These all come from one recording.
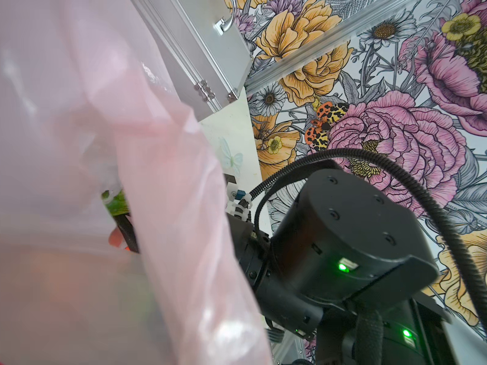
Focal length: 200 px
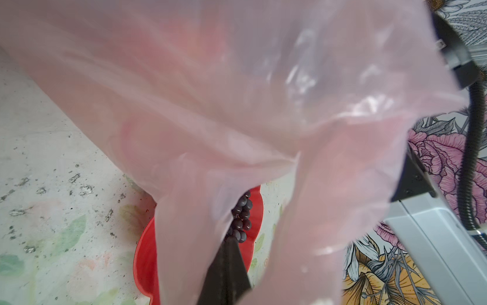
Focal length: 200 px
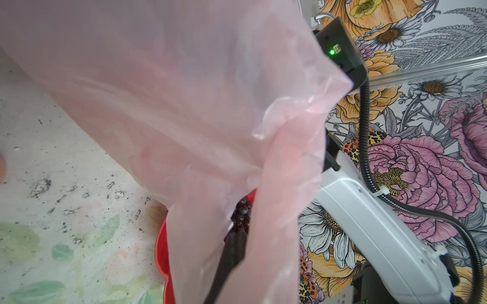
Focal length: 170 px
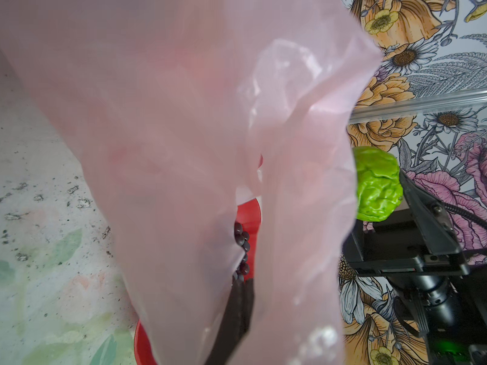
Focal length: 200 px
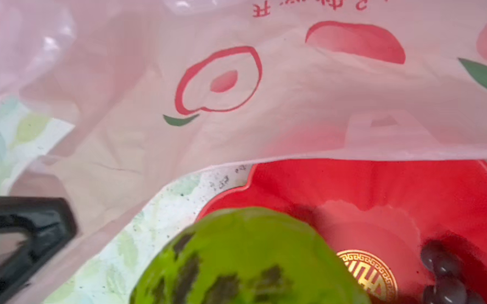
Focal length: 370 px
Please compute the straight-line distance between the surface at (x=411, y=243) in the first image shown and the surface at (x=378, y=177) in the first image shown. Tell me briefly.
Estimated: 589 mm.
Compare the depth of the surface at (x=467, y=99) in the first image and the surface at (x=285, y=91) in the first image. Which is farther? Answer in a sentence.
The surface at (x=285, y=91) in the first image is the more distant one.
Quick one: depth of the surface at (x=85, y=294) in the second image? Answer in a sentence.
The depth is 197 mm.
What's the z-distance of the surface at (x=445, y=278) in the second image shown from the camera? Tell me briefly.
About 240 mm.
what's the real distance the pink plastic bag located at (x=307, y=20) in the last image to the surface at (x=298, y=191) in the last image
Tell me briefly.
Estimated: 124 mm.
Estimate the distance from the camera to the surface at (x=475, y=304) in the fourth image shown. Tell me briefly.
Approximately 217 mm.
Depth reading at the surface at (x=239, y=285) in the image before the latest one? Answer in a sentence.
The surface at (x=239, y=285) in the image before the latest one sits about 87 mm away.
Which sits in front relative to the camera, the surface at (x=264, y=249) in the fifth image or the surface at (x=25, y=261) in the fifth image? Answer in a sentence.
I'd say the surface at (x=264, y=249) in the fifth image.
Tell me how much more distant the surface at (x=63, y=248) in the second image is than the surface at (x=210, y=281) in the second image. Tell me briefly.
Around 106 mm deeper.
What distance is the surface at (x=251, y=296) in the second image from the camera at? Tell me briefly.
Somewhere near 67 mm.
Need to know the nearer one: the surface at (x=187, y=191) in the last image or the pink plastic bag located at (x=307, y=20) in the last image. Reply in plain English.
Going with the pink plastic bag located at (x=307, y=20) in the last image.
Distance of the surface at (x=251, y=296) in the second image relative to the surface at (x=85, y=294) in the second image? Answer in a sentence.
It's about 230 mm.
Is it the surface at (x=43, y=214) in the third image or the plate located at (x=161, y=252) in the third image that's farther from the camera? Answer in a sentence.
The plate located at (x=161, y=252) in the third image is the more distant one.
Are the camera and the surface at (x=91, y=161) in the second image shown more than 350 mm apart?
Nope
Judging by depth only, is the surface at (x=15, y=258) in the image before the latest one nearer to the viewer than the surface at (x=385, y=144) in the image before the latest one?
Yep
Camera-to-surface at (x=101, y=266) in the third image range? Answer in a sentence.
The camera is 205 mm from the surface at (x=101, y=266) in the third image.
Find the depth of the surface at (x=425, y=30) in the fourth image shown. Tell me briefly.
480 mm, roughly.
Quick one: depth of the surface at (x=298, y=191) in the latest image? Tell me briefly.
Roughly 284 mm from the viewpoint.
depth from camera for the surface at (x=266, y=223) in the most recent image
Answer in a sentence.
That's 88 mm.
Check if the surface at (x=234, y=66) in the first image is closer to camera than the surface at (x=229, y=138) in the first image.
Yep
